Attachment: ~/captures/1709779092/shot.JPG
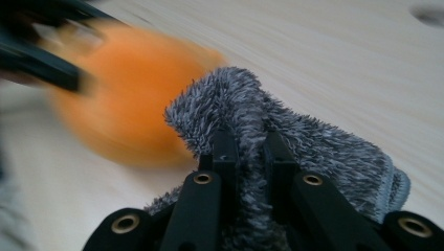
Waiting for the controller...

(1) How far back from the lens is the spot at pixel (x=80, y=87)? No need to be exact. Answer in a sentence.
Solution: The camera's distance to the spot at pixel (x=80, y=87) comes out to 148 mm.
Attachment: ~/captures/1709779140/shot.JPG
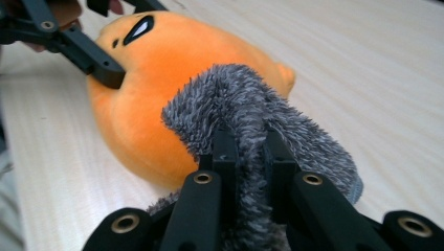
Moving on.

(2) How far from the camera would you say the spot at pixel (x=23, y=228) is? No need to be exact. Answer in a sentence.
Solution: The picture puts the spot at pixel (x=23, y=228) at a depth of 161 mm.
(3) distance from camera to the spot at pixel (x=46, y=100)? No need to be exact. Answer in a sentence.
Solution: The spot at pixel (x=46, y=100) is at a depth of 238 mm.
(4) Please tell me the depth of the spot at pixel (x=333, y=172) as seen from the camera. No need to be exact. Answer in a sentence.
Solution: Relative to the camera, the spot at pixel (x=333, y=172) sits at a depth of 96 mm.
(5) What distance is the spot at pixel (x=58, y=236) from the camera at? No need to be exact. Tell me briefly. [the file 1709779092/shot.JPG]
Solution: The spot at pixel (x=58, y=236) sits 188 mm from the camera.
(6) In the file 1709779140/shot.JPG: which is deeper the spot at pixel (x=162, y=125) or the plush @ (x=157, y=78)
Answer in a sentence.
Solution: Measured from the camera, the farther of the spot at pixel (x=162, y=125) and the plush @ (x=157, y=78) is the plush @ (x=157, y=78).
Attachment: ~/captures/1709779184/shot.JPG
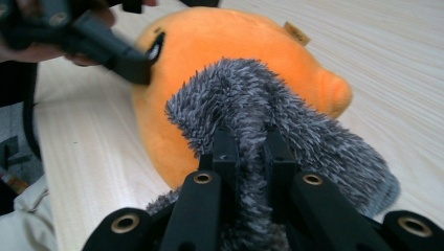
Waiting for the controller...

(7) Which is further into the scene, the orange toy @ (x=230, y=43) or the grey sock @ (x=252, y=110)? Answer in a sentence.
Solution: Given the orange toy @ (x=230, y=43) and the grey sock @ (x=252, y=110), the farther one from the lens is the orange toy.
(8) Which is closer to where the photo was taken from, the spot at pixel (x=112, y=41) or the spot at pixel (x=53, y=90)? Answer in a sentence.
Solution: Between the spot at pixel (x=53, y=90) and the spot at pixel (x=112, y=41), the nearer to the camera turns out to be the spot at pixel (x=112, y=41).
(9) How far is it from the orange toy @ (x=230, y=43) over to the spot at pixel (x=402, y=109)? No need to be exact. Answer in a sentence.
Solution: Measured in 3D, the distance from the orange toy @ (x=230, y=43) to the spot at pixel (x=402, y=109) is 177 mm.
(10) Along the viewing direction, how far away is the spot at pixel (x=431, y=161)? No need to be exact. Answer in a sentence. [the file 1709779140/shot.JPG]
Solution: Along the camera's viewing axis, the spot at pixel (x=431, y=161) is 191 mm out.
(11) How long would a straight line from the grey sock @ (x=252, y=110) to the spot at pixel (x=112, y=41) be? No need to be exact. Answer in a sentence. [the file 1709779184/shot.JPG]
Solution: Going straight from the grey sock @ (x=252, y=110) to the spot at pixel (x=112, y=41) covers 81 mm.
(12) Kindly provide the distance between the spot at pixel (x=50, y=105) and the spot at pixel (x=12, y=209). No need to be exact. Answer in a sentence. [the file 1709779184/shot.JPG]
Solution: Taking depth into account, the spot at pixel (x=50, y=105) and the spot at pixel (x=12, y=209) are 143 mm apart.
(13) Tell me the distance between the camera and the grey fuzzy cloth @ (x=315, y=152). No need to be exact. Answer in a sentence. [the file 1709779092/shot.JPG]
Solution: Measured from the camera, the grey fuzzy cloth @ (x=315, y=152) is 99 mm away.
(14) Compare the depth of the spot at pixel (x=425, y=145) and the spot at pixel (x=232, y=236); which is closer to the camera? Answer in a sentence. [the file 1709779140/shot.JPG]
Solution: Between the spot at pixel (x=425, y=145) and the spot at pixel (x=232, y=236), the lens is nearest to the spot at pixel (x=232, y=236).
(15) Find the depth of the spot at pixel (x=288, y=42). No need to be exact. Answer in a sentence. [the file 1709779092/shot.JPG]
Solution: The z-distance from the camera to the spot at pixel (x=288, y=42) is 319 mm.
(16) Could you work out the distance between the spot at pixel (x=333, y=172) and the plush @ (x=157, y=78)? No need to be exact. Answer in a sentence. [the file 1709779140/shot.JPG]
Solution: The 3D distance between the spot at pixel (x=333, y=172) and the plush @ (x=157, y=78) comes to 103 mm.
